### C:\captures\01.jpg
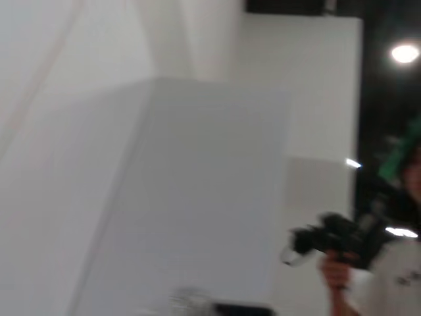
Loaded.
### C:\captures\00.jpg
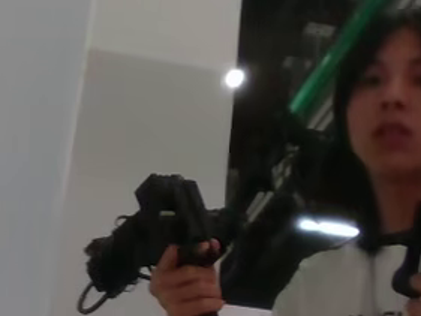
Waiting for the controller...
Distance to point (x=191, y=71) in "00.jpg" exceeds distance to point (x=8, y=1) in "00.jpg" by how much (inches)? Point (x=191, y=71) in "00.jpg" is farther by 41.0 in.
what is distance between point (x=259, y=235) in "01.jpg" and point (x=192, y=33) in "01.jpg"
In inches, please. About 33.5 in.
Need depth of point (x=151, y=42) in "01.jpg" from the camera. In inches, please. About 42.0 in from the camera.
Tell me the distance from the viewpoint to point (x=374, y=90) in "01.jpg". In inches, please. Somewhere near 143.9 in.
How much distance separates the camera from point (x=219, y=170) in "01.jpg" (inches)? The depth is 38.1 in.
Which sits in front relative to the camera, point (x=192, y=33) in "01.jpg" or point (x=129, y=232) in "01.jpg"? point (x=129, y=232) in "01.jpg"
